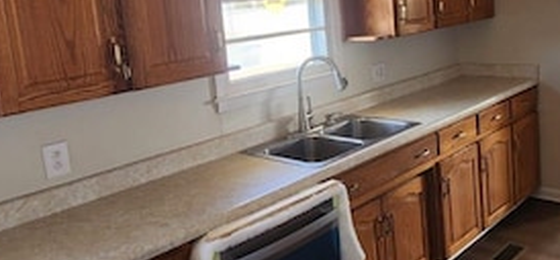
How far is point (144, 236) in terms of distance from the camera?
1.77 metres

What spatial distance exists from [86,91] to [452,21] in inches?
86.4

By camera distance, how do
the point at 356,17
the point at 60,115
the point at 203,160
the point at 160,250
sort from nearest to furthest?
the point at 160,250 → the point at 60,115 → the point at 203,160 → the point at 356,17

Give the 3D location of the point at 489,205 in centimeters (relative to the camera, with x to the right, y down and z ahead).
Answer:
(120, 43, 325)

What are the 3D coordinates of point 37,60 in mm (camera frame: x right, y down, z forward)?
(-690, -206, 1717)

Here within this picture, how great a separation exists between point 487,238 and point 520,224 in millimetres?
297

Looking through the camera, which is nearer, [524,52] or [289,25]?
[289,25]

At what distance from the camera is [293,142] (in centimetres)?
267

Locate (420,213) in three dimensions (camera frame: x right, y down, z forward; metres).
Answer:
(0.69, 0.40, 2.80)

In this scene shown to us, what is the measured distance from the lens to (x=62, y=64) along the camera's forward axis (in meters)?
1.77

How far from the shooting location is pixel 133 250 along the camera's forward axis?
170 cm

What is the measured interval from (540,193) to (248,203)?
2570 mm

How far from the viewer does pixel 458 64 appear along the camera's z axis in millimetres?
3843

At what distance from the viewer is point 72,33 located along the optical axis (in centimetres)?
177

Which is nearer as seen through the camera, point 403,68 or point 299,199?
point 299,199

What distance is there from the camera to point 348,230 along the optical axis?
2.11m

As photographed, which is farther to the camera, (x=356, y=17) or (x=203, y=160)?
(x=356, y=17)

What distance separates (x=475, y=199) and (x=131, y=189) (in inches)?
73.0

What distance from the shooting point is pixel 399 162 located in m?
2.57

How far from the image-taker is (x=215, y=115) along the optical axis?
249cm

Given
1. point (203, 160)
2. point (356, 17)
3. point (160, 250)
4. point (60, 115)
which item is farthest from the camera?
point (356, 17)

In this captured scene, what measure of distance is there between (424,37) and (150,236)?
2356 millimetres

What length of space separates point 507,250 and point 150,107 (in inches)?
80.8
